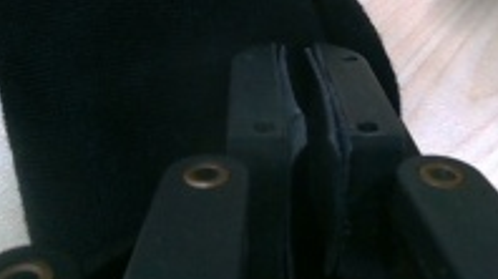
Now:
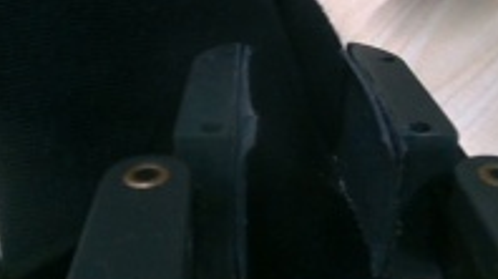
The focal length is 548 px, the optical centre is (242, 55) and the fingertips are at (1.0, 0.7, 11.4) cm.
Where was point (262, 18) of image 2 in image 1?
[302, 18]
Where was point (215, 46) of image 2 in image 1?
[252, 46]
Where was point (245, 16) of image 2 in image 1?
[284, 15]
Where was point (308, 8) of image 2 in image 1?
[347, 7]
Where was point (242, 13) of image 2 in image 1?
[282, 13]
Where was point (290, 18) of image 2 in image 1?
[329, 17]
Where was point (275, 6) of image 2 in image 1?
[314, 5]
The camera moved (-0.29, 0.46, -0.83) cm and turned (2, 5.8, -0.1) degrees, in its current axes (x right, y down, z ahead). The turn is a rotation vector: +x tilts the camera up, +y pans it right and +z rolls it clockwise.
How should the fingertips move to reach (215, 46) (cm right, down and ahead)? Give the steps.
Same point in image 1: (252, 46)
Lens distortion: small
Without the rotation = (252, 46) rotated by (-2, -5.8, 0.1) degrees = (196, 65)
Parallax in x = 196 - 215 = -19 px
Pixels from centre = 196 - 242 = -46 px
Depth = (focal length * move right - pixels from centre * move ahead) / parallax = (548 * (-0.29) - (-46) * (-0.83)) / (-19) = (-158.92 - 38.18) / (-19) = -197.1 / (-19) = 10.4 cm
Right of the camera = (x - centre x) * depth / focal length = (215 - 242) * 10.4 / 548 = -0.5 cm
Down from the camera = (y - centre y) * depth / focal length = (46 - 55) * 10.4 / 548 = -0.2 cm
Offset = (right, down, depth) - fingertips = (-0.5, -0.2, 10.4) - (1.0, 0.7, 11.4) = (-1.5, -0.9, -1.0) cm
Would closing now pinch that exact spot? maybe
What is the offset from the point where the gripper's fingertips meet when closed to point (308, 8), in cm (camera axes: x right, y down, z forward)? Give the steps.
Same point in image 1: (347, 7)
Lens distortion: small
Without the rotation = (347, 7) rotated by (-2, -5.8, 0.1) degrees = (290, 27)
Parallax in y = 27 - 8 = 19 px
Pixels from centre = 27 - 55 = -28 px
Depth = (focal length * move down - pixels from centre * move ahead) / parallax = (548 * 0.46 - (-28) * (-0.83)) / 19 = (252.08 - 23.24) / 19 = 228.84 / 19 = 12.0 cm
Right of the camera = (x - centre x) * depth / focal length = (308 - 242) * 12.0 / 548 = 1.4 cm
Down from the camera = (y - centre y) * depth / focal length = (8 - 55) * 12.0 / 548 = -1.0 cm
Offset = (right, down, depth) - fingertips = (1.4, -1.0, 12.0) - (1.0, 0.7, 11.4) = (0.4, -1.7, 0.6) cm
Would closing now pinch that exact spot? maybe
